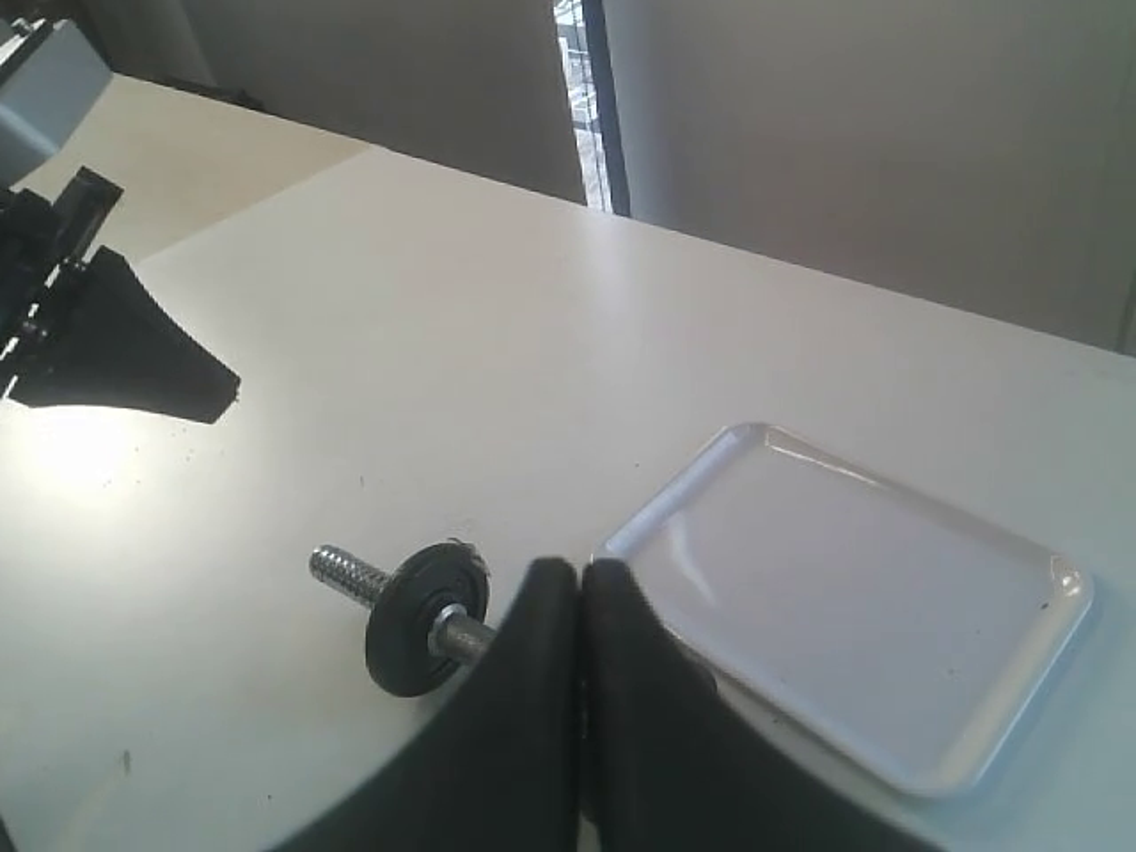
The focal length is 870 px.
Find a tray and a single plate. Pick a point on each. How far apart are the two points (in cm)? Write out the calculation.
Tray: at (854, 606), depth ~ 54.1 cm
Single plate: at (421, 620), depth ~ 51.1 cm
Gap across the image ~ 26.2 cm
Depth gap = 54.1 - 51.1 = 3.0 cm
Straight-line distance = sqrt(gap across the image**2 + depth gap**2) = sqrt(26.2**2 + 3.0**2) = 26.4 cm
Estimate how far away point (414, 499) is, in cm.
68.1
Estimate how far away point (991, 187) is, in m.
1.077
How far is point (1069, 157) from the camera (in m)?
0.989
